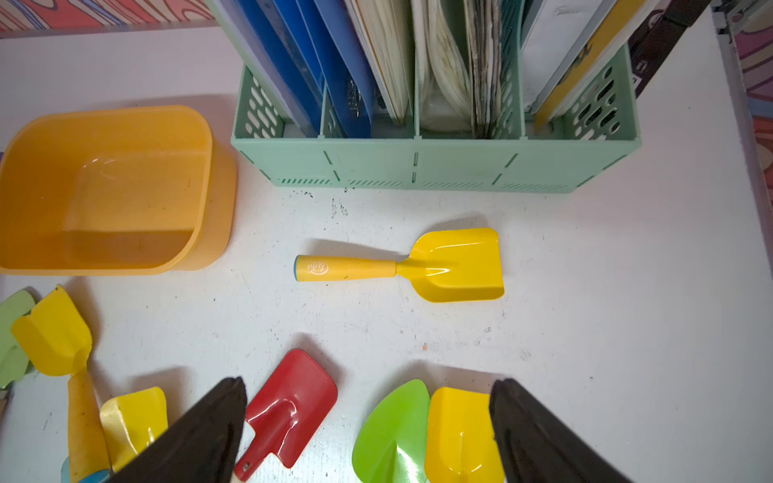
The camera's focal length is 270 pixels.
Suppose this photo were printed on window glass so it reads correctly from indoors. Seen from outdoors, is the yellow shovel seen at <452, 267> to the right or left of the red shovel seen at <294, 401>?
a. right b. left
b
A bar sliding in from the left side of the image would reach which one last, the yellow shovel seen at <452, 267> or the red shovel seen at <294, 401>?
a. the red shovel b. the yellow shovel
b
